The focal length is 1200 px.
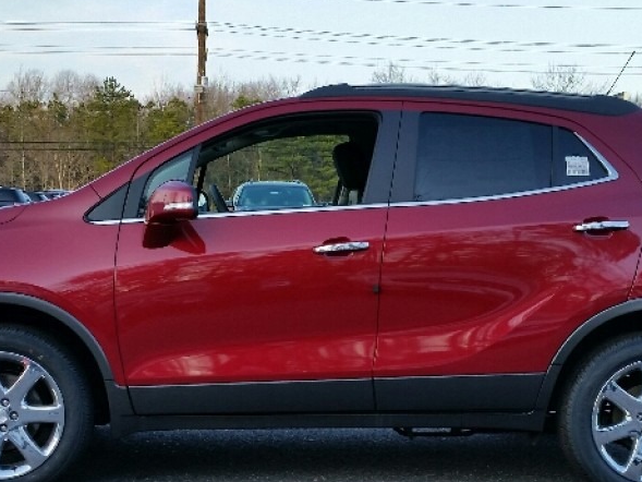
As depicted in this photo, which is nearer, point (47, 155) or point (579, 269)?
point (579, 269)

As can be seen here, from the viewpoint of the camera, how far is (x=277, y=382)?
522 centimetres

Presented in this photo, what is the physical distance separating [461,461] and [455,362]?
113cm

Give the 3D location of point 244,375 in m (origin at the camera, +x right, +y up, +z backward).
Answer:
(-0.33, -0.59, -5.21)

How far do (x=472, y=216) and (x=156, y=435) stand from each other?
2473mm

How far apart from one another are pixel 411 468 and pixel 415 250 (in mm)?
1348

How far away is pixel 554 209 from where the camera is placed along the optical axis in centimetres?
534

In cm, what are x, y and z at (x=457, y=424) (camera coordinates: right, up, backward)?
(61, -82, -535)

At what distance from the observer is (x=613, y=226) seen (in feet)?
17.4

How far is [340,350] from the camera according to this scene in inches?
206

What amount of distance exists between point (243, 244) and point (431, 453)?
1868mm

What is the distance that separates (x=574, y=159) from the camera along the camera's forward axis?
5.45m

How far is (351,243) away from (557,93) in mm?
1285

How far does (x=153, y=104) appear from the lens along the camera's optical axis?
240ft

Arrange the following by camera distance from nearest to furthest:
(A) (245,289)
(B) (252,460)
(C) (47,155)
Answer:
(A) (245,289) < (B) (252,460) < (C) (47,155)

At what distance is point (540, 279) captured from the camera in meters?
5.28

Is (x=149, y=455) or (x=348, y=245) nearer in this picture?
(x=348, y=245)

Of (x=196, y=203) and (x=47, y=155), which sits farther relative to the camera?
(x=47, y=155)

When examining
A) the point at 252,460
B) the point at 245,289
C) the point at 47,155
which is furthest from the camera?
the point at 47,155

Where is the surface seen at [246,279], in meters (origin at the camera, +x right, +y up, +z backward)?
(-0.32, -0.17, -5.20)

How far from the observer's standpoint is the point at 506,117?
552 centimetres

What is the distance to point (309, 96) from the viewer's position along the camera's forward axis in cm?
564

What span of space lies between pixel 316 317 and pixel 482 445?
1831 millimetres
